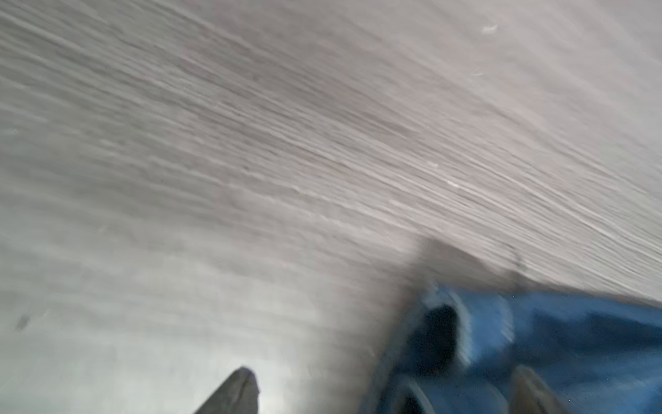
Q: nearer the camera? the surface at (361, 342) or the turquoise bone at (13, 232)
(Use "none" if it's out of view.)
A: none
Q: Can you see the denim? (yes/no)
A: Yes.
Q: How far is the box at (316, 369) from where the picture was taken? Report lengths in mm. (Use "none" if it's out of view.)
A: none
